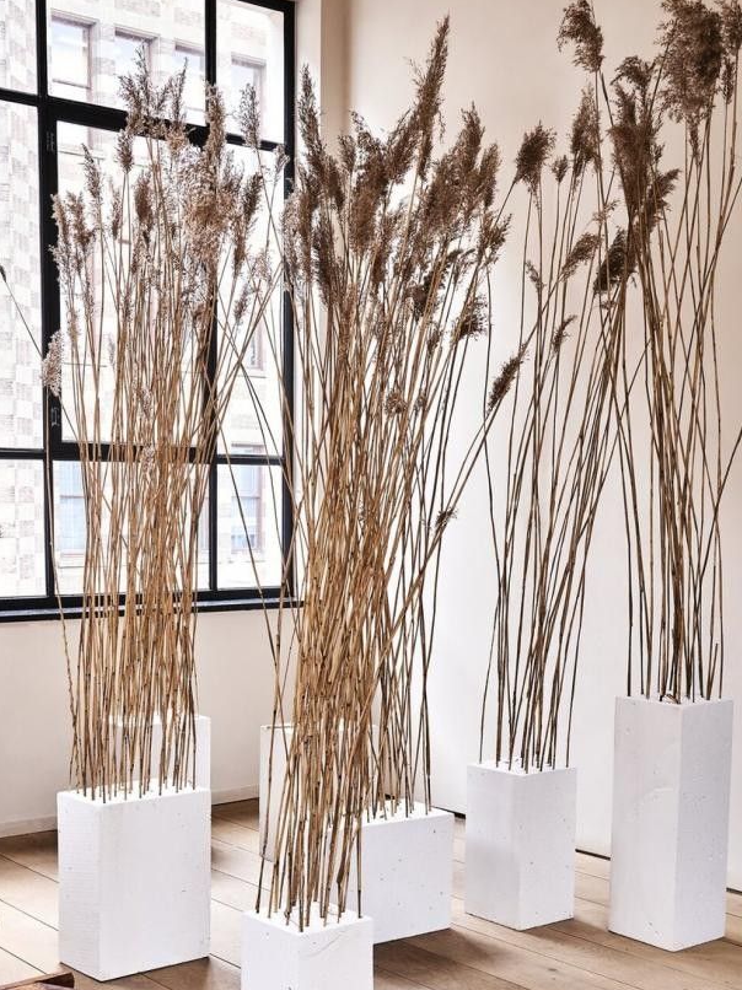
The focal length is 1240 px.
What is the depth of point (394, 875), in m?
2.89
